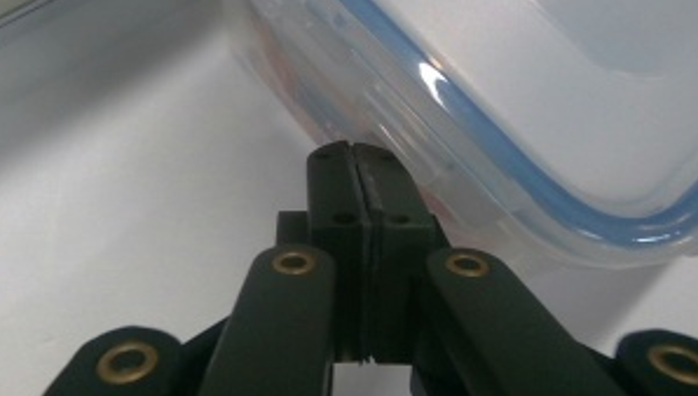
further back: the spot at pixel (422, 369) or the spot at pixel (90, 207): the spot at pixel (90, 207)
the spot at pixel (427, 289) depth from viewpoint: 3 inches
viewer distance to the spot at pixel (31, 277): 5 inches
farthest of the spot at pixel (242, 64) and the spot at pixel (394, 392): the spot at pixel (242, 64)
